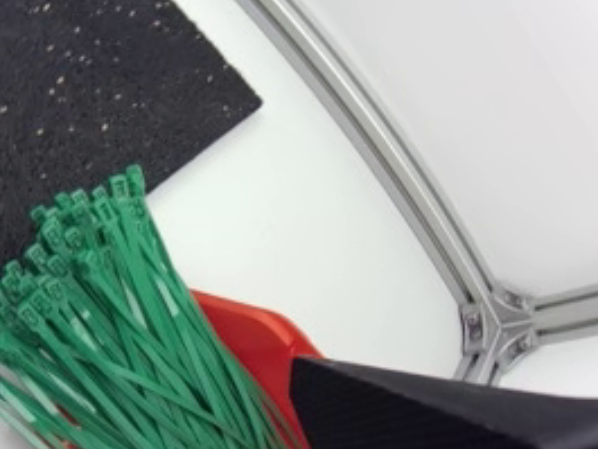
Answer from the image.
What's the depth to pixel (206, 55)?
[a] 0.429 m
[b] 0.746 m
[a] 0.429 m
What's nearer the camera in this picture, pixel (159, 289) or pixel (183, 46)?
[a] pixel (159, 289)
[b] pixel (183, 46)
[a] pixel (159, 289)
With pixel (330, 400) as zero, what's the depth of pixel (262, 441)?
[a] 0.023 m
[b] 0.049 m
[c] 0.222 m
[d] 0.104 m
[c] 0.222 m
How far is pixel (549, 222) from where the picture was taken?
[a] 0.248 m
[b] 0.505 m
[b] 0.505 m
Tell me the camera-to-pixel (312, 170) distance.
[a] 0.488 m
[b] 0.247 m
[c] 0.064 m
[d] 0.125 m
[a] 0.488 m
